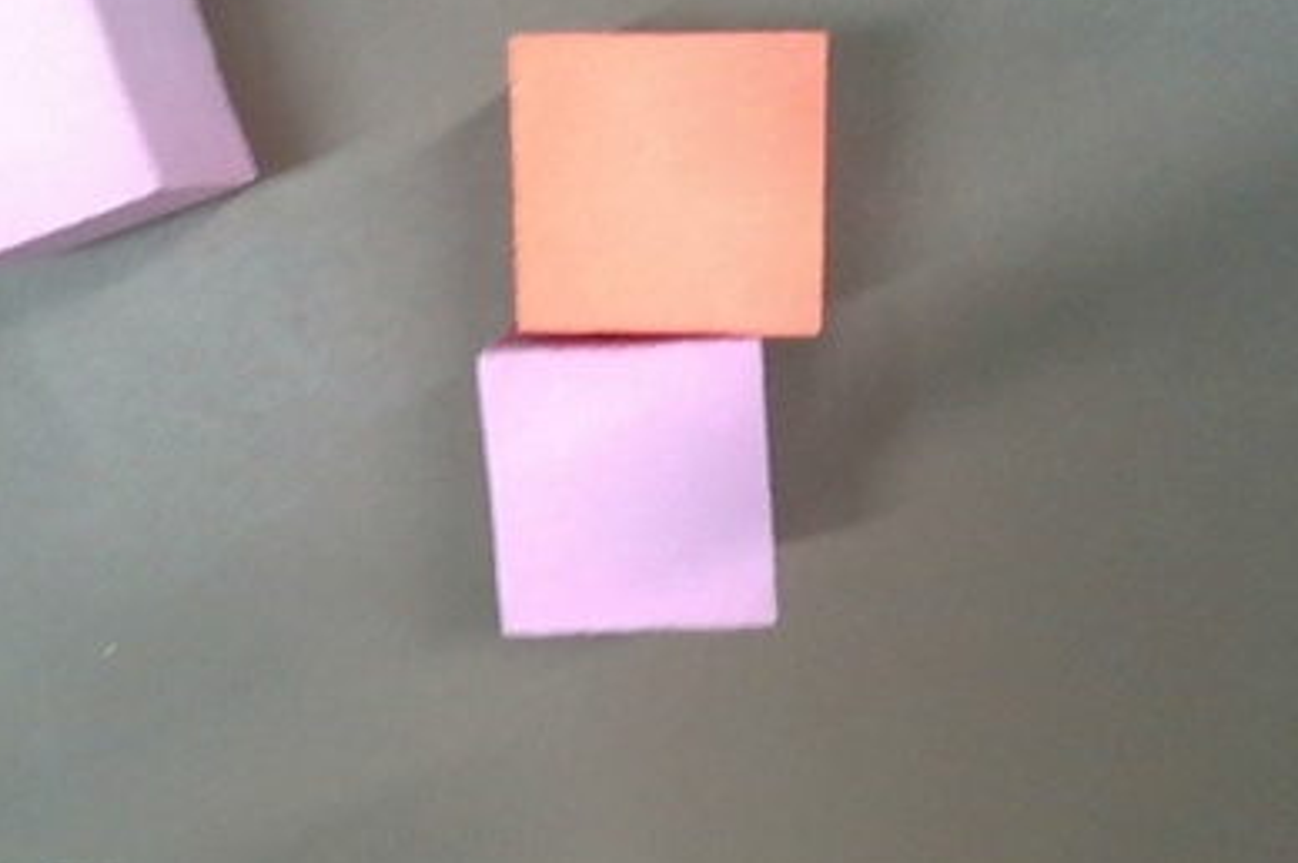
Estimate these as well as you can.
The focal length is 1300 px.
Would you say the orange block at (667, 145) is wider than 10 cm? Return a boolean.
false
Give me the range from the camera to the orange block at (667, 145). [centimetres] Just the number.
26.0
